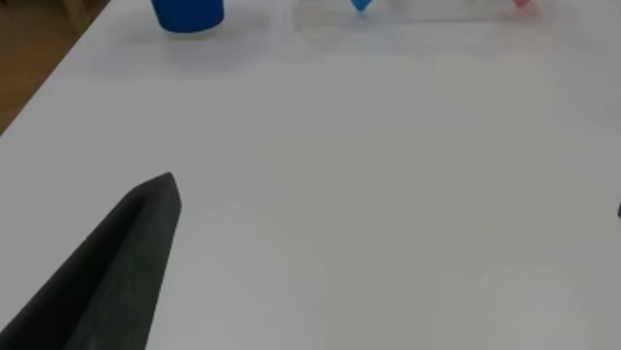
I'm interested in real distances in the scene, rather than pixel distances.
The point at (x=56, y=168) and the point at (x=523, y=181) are 12 inches apart.
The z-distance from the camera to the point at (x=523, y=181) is 13 inches.
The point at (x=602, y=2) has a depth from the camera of 21 inches.
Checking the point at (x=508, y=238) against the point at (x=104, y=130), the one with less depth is the point at (x=508, y=238).
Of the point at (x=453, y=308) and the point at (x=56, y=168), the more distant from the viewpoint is the point at (x=56, y=168).
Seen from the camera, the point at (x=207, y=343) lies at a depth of 10 inches.
